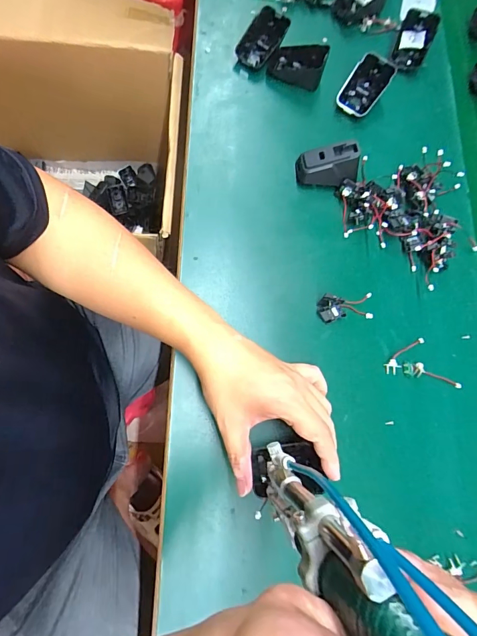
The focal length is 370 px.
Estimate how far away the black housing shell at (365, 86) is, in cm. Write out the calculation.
Endpoints: (383, 58), (345, 114)
Actual size ≈ 8.5 cm
Apparent size = √((383 − 345)² + (114 − 58)²) = 68 px
Distance from the camera = focal length × actual size ÷ apparent size = 370 × 8.5 ÷ 68 = 46.2 cm
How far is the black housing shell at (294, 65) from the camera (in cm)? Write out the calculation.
Endpoints: (266, 68), (324, 68)
Actual size ≈ 7.5 cm
Apparent size = 324 − 266 = 58 px
Distance from the camera = focal length × actual size ÷ apparent size = 370 × 7.5 ÷ 58 = 47.8 cm
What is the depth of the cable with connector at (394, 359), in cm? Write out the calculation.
Endpoints: (421, 337), (386, 374)
Actual size ≈ 5.4 cm
Apparent size = √((421 − 386)² + (374 − 337)²) = 51 px
Distance from the camera = focal length × actual size ÷ apparent size = 370 × 5.4 ÷ 51 = 39.2 cm
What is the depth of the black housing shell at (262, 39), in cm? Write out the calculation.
Endpoints: (278, 13), (243, 68)
Actual size ≈ 8.6 cm
Apparent size = √((278 − 243)² + (68 − 13)²) = 65 px
Distance from the camera = focal length × actual size ÷ apparent size = 370 × 8.6 ÷ 65 = 49.0 cm
